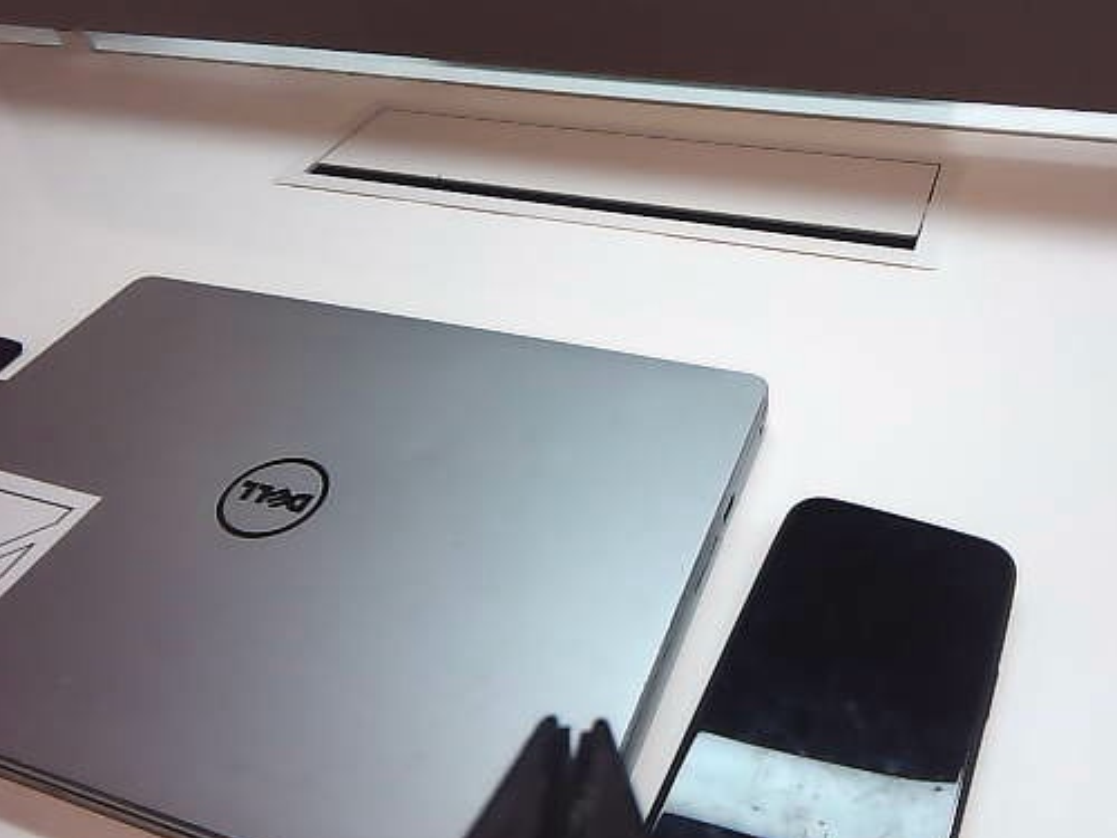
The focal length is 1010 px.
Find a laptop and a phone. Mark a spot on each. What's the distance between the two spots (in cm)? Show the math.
Laptop: at (380, 539), depth ≈ 35.9 cm
Phone: at (818, 783), depth ≈ 28.7 cm
Offset in the image plane ≈ 15.5 cm
Depth offset = 35.9 - 28.7 = 7.2 cm
Total distance = √(offset in the image plane² + depth offset²) = √(15.5² + 7.2²) = 17.1 cm
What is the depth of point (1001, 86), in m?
0.58
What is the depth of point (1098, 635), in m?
0.33
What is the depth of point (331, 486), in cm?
38.2
